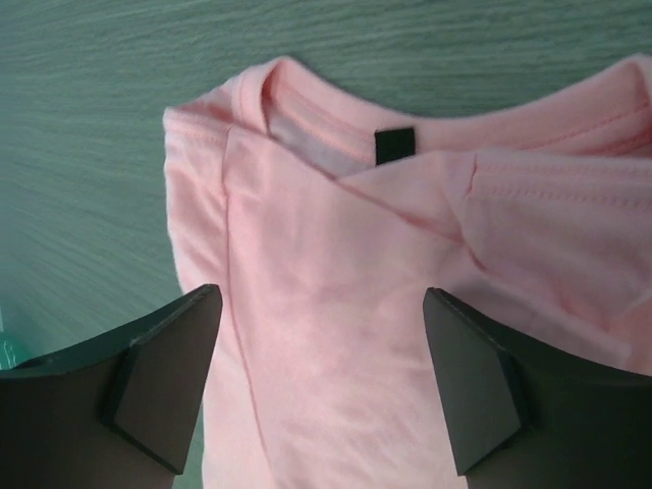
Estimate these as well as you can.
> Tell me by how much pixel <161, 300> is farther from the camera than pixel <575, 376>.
0.220 m
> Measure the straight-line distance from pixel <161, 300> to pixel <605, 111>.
0.272 m
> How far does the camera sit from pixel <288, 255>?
0.194 m
